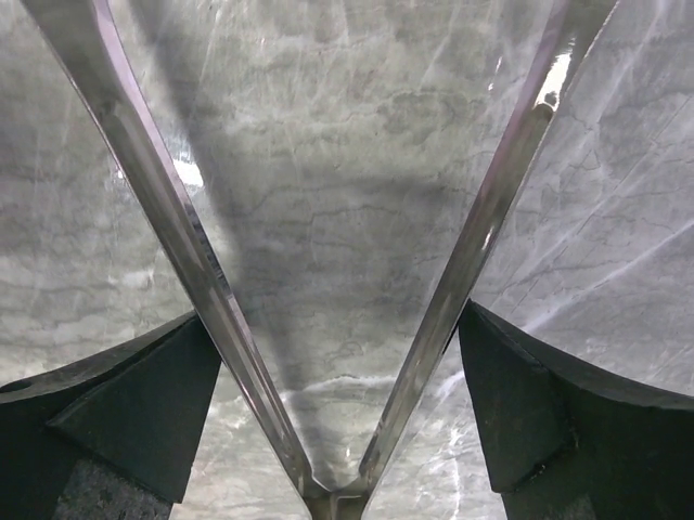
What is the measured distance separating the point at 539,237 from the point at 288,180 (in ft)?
0.265

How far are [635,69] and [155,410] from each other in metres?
0.148

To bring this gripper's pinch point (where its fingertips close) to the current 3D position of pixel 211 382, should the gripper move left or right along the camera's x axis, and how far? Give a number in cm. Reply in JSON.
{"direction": "left", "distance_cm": 4.1}

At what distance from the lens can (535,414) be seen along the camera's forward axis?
3.35 inches

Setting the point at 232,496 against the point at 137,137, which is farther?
the point at 232,496

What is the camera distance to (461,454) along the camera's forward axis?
19.0cm

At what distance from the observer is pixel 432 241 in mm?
137

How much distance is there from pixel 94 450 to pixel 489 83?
0.401ft

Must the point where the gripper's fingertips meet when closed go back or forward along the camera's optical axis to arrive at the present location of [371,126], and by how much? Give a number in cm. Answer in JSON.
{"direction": "back", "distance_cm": 3.0}

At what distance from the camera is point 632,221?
13.3 cm

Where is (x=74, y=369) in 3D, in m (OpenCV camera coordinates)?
(-0.058, 0.023, 0.087)

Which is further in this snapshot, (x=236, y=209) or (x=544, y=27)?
(x=236, y=209)

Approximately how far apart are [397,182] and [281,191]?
3.5 cm

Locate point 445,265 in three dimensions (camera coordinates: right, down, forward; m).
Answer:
(0.030, 0.003, 0.141)

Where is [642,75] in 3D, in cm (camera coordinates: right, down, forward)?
(7.6, -4.8, 11.2)

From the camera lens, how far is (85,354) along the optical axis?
0.536ft

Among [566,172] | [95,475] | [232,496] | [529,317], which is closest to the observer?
[95,475]

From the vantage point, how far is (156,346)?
4.01 inches

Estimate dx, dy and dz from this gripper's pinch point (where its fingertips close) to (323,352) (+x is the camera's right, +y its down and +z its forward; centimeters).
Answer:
(-0.7, 1.7, 1.2)

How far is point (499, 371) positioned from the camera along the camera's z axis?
107 millimetres

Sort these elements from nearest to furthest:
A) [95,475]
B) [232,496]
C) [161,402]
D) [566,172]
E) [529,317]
[95,475]
[161,402]
[566,172]
[529,317]
[232,496]

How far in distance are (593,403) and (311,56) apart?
0.328ft

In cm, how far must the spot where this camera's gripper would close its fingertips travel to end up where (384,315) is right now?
1.6

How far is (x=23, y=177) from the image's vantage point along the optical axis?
128mm

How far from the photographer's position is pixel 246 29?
0.108m

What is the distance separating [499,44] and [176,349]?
115 mm

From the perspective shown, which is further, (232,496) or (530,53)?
(232,496)
